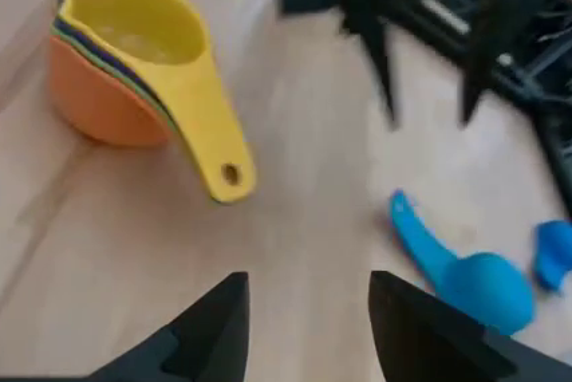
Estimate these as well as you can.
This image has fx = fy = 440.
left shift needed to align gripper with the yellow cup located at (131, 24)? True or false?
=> true
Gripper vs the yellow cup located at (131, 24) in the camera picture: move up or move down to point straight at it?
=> It's up.
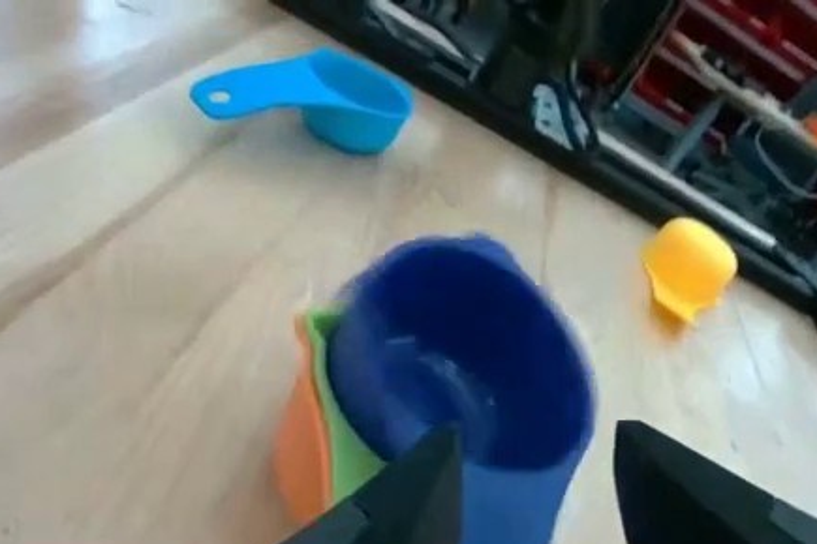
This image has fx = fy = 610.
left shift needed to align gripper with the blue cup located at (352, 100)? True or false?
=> true
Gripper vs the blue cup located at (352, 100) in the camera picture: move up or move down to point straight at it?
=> It's up.
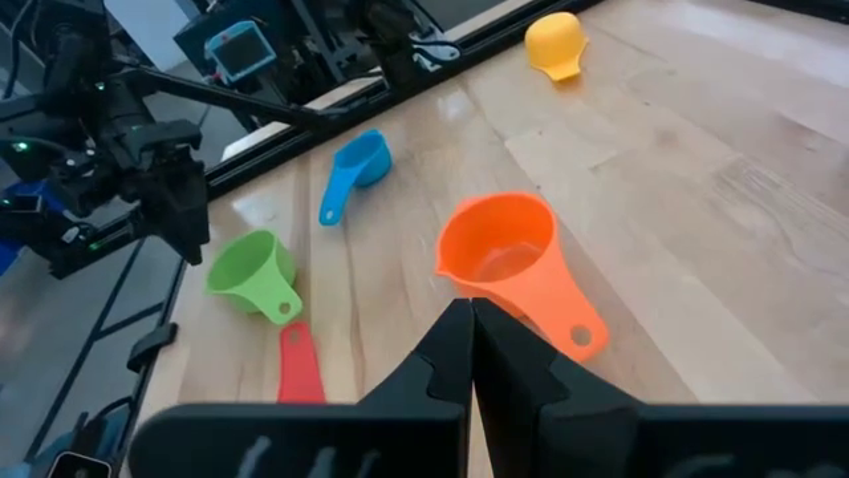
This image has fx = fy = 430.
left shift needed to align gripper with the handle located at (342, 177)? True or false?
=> true
